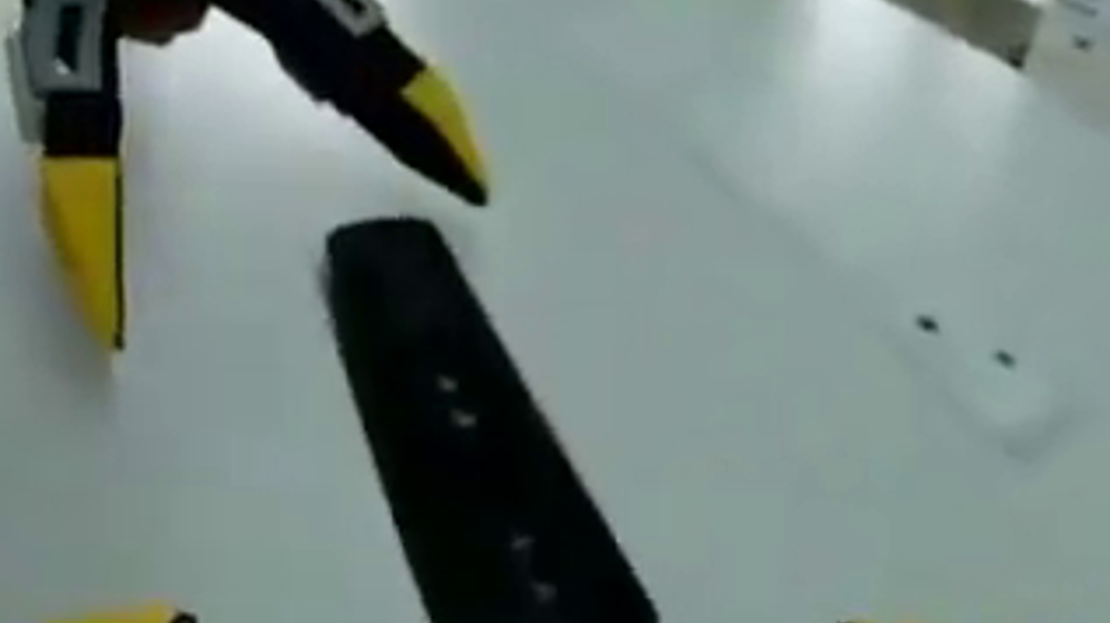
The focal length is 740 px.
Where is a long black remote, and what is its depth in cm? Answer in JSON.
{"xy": [530, 589], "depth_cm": 13.9}
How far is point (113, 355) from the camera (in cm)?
19.1
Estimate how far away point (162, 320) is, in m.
0.21
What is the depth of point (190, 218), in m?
0.25
